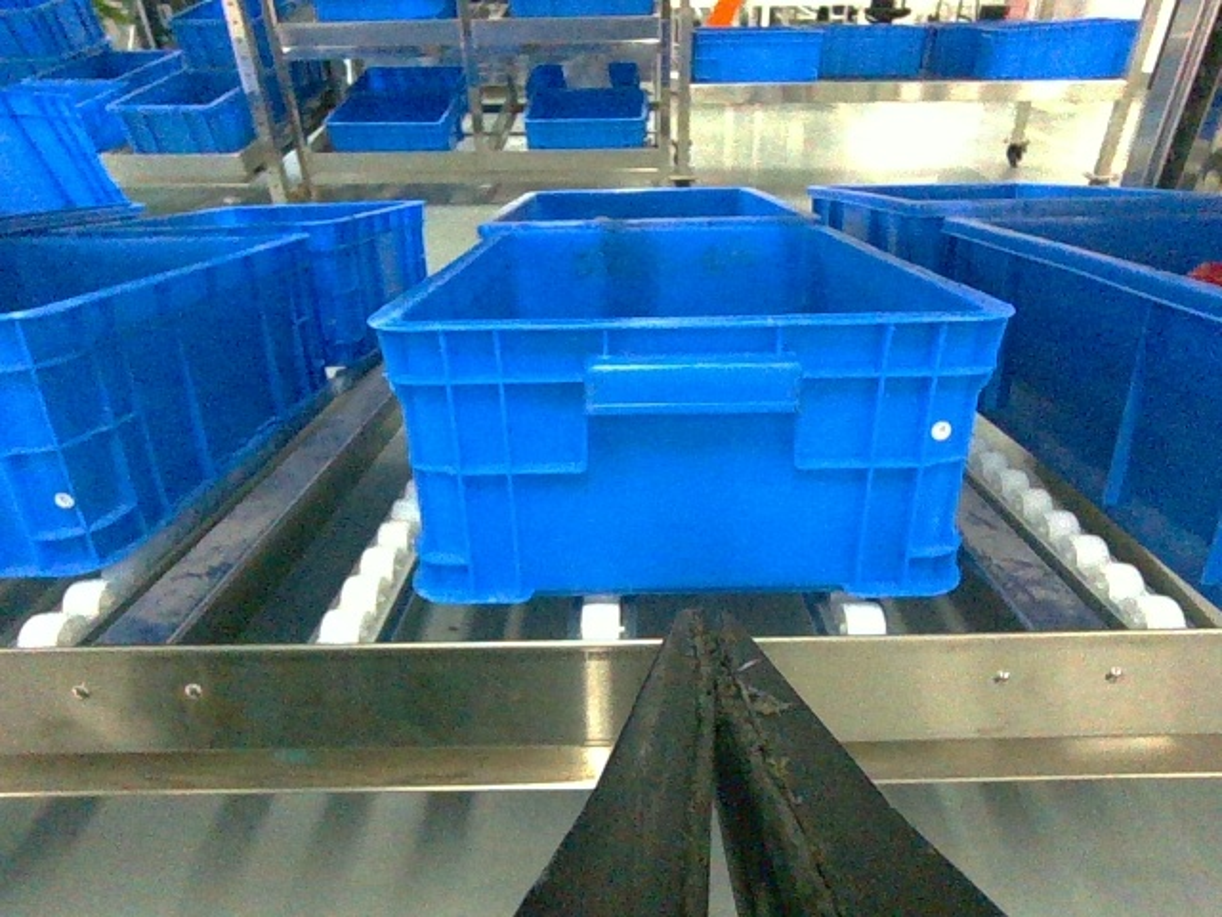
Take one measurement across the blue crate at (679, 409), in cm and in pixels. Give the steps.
True span ~ 29.0 cm
Endpoints: (405, 415), (974, 404)
Span in pixels = sqrt((974 - 405)**2 + (415 - 404)**2) = 569 px
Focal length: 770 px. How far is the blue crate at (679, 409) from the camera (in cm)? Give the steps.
Depth = focal length * true span / span in pixels = 770 * 29.0 / 569 = 39.2 cm
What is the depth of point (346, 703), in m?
0.383
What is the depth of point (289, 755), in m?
0.402
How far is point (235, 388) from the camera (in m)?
0.633
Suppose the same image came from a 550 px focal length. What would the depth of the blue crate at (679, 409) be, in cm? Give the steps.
Depth = focal length * true span / span in pixels = 550 * 29.0 / 569 = 28.0 cm
